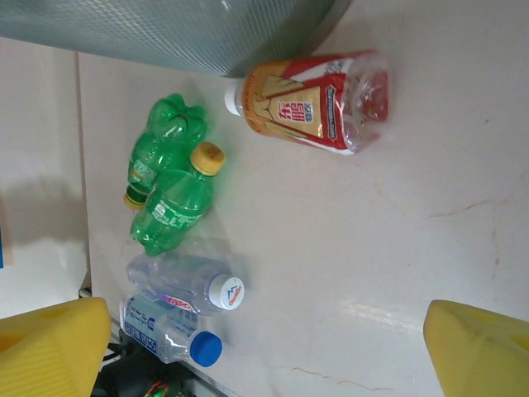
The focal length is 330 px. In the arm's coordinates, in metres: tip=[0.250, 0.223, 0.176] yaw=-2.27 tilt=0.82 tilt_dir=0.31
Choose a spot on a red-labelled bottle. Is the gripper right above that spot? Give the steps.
Red-labelled bottle: at (310, 103)
Going straight down, the gripper lands at: (431, 239)
Error right in the image ≈ -0.055 m
Error up in the image ≈ 0.086 m
Image right, in the arm's axes = (cos(yaw), sin(yaw)) = (cos(-2.27), sin(-2.27)) = (-0.644, -0.765)
Image up, in the arm's axes = (-sin(yaw), cos(yaw)) = (0.765, -0.644)
Move = error right * image right + error up * image up = -0.055 * (-0.644, -0.765) + 0.086 * (0.765, -0.644) = (0.101, -0.013) m
New position = tip + move = (0.250, 0.223) + (0.101, -0.013) = (0.351, 0.210) m
Distance to move = sqrt(0.101^2 + (-0.013)^2) = 0.102 m
Lined up (within 0.02 m)? 0.102 >= 0.02, so no
